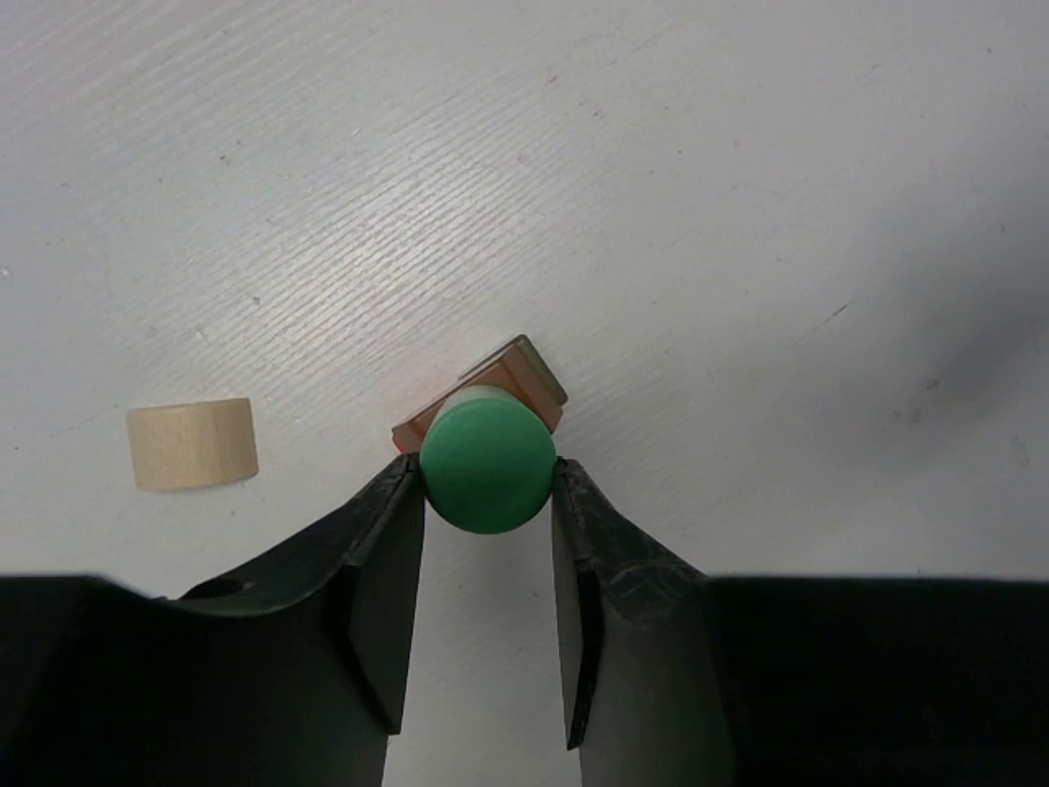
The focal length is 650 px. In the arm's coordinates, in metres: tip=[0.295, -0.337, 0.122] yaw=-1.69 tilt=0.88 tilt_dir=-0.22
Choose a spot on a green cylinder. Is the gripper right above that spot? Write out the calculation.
Green cylinder: at (487, 456)
Spot straight below the gripper: (489, 471)
Error right in the image ≈ -0.002 m
Error up in the image ≈ 0.005 m
Image right, in the arm's axes = (cos(yaw), sin(yaw)) = (cos(-1.69), sin(-1.69)) = (-0.119, -0.993)
Image up, in the arm's axes = (-sin(yaw), cos(yaw)) = (0.993, -0.119)
Move = error right * image right + error up * image up = -0.002 * (-0.119, -0.993) + 0.005 * (0.993, -0.119) = (0.005, 0.001) m
New position = tip + move = (0.295, -0.337) + (0.005, 0.001) = (0.300, -0.336) m
Distance to move = sqrt(0.005^2 + 0.001^2) = 0.005 m
Lined up (within 0.02 m)? 0.005 < 0.02, so yes
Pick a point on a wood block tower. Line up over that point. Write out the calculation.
Wood block tower: at (525, 371)
Spot straight below the gripper: (489, 471)
Error right in the image ≈ 0.016 m
Error up in the image ≈ 0.025 m
Image right, in the arm's axes = (cos(yaw), sin(yaw)) = (cos(-1.69), sin(-1.69)) = (-0.119, -0.993)
Image up, in the arm's axes = (-sin(yaw), cos(yaw)) = (0.993, -0.119)
Move = error right * image right + error up * image up = 0.016 * (-0.119, -0.993) + 0.025 * (0.993, -0.119) = (0.023, -0.019) m
New position = tip + move = (0.295, -0.337) + (0.023, -0.019) = (0.318, -0.356) m
Distance to move = sqrt(0.023^2 + (-0.019)^2) = 0.030 m
Lined up to begin with (within 0.02 m)? 0.030 >= 0.02, so no
